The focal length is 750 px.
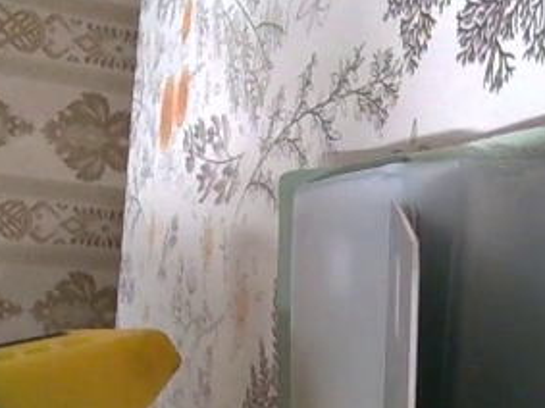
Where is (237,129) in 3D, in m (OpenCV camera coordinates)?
(-0.012, -0.026, 0.284)

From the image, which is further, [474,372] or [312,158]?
[312,158]

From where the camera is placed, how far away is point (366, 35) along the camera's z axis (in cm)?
18.0

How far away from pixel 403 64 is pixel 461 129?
0.030 meters

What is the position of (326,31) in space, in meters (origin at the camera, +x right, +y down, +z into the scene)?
(0.015, -0.045, 0.207)

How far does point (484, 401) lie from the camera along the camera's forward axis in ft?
0.351

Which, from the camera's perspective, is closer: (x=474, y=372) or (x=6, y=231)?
(x=474, y=372)

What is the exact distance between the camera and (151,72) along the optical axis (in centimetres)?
49.3

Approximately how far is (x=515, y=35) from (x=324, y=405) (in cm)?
8.9

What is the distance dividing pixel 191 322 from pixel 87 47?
358mm

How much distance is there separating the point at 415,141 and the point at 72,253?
0.518 metres

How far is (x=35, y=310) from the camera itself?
0.625 metres

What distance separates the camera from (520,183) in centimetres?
10.4

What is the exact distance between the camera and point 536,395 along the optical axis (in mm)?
96

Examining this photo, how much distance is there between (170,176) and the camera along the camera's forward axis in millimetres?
403

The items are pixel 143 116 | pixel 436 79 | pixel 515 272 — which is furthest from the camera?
pixel 143 116

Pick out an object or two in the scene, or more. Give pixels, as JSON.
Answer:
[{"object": "credit card", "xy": [405, 385]}]

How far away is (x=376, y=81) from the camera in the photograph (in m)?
0.172
